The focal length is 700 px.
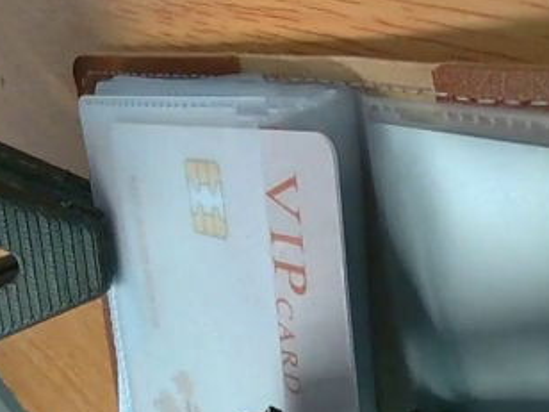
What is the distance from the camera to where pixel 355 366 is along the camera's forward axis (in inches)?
3.69

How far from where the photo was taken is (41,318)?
0.131 m

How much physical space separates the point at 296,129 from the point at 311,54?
0.043 feet

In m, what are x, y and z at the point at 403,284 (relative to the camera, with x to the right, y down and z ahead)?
(0.017, 0.010, 0.093)

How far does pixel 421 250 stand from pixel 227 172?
1.20 inches

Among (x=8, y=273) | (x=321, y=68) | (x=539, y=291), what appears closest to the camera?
(x=539, y=291)

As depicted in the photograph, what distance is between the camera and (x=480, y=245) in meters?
0.081

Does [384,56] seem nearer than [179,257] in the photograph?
Yes

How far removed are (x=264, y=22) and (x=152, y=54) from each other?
0.115 feet

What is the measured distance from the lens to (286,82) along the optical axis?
0.329ft

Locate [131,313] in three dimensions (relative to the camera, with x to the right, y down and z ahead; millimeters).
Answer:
(-26, 20, 134)

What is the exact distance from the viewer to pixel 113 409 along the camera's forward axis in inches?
7.64

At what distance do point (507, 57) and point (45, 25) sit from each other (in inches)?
4.92

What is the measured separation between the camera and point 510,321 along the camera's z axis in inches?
3.18

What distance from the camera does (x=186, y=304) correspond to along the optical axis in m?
0.119

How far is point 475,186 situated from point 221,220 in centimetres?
4.0

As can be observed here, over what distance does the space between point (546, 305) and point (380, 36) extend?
38 millimetres

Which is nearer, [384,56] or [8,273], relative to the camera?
[384,56]

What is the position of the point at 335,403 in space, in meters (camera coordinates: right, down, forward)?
(0.009, 0.028, 0.098)

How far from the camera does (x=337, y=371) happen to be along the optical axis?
0.096 m

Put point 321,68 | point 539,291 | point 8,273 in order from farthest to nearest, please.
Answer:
point 8,273, point 321,68, point 539,291

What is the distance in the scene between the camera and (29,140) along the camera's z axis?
0.638 ft

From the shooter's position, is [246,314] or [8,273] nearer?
[246,314]
